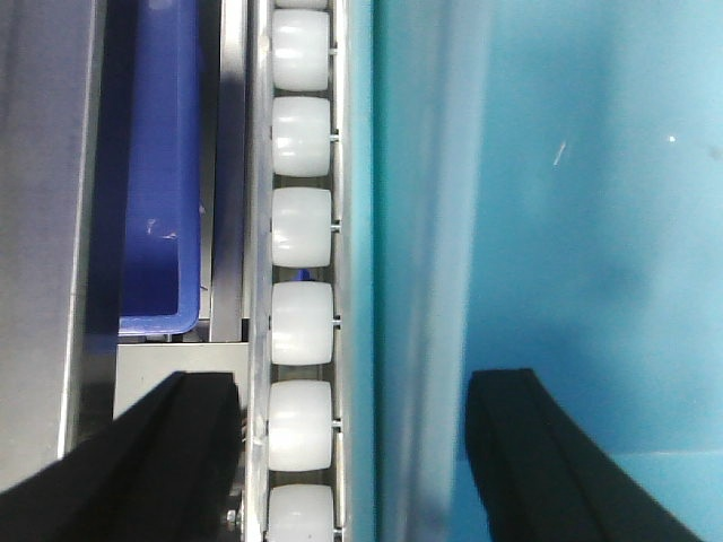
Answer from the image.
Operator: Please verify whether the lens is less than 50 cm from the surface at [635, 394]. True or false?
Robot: true
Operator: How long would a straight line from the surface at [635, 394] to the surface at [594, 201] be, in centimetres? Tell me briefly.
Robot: Just about 7.6 cm.
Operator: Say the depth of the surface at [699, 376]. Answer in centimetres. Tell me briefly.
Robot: The surface at [699, 376] sits about 21.2 cm away.
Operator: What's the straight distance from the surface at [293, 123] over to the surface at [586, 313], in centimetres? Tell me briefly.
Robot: Roughly 13.8 cm.
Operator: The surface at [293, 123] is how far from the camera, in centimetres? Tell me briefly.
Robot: 22.3 cm.
